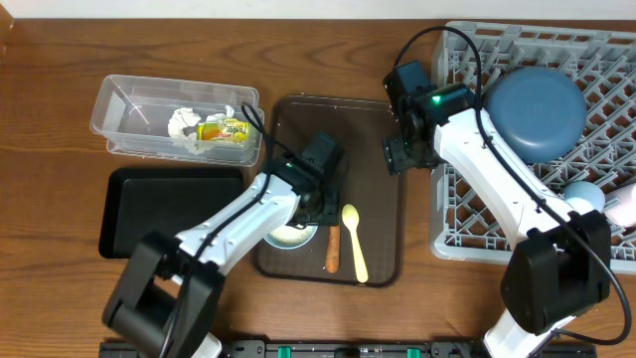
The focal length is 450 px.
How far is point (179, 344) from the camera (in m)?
0.436
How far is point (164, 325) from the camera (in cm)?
44.0
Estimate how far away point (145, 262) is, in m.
0.442
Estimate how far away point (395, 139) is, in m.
0.756
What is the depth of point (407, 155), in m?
0.744
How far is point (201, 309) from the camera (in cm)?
42.8
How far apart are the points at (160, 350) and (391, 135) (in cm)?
48.2
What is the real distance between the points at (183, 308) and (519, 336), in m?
0.413
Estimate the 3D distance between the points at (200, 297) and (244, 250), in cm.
10.5
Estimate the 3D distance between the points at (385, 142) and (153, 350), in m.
0.490
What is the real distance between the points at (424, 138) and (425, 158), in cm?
11.9
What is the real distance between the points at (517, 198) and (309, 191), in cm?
26.4
